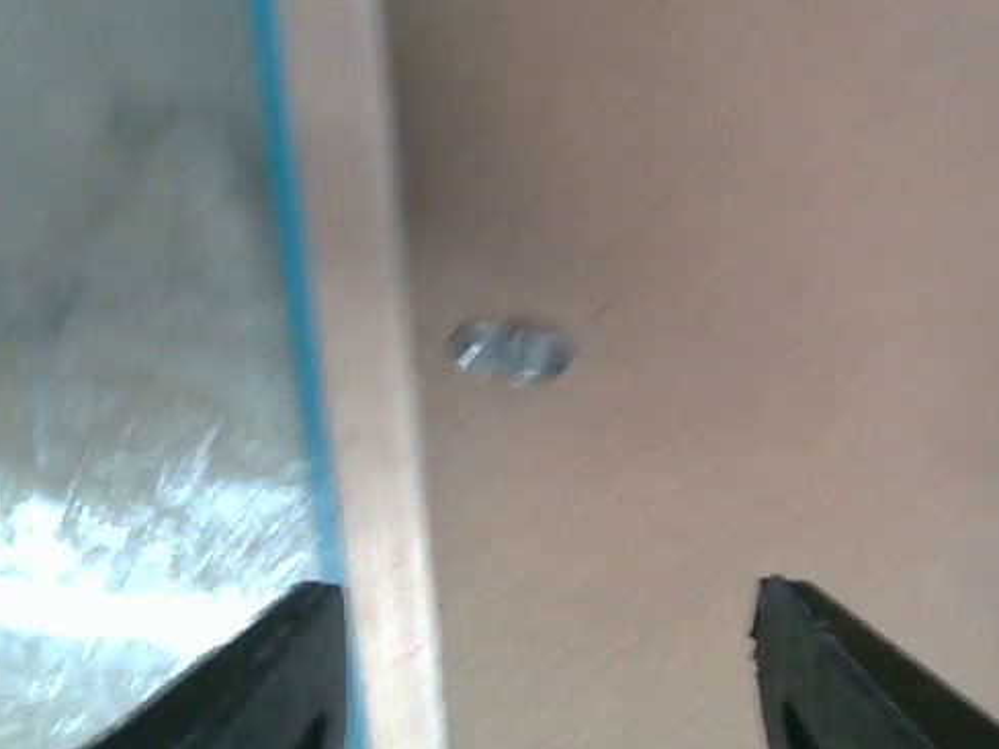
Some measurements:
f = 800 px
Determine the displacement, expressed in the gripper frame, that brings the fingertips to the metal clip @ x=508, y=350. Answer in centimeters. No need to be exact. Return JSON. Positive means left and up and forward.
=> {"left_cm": 1, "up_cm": 0, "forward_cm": 7}
